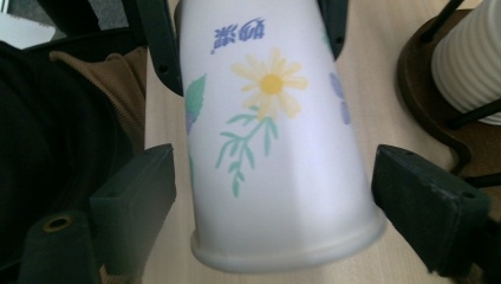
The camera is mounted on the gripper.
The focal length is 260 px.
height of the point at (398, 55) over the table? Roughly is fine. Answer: 0 centimetres.
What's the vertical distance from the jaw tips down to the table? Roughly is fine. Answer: 6 centimetres.
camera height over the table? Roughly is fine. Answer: 17 centimetres.
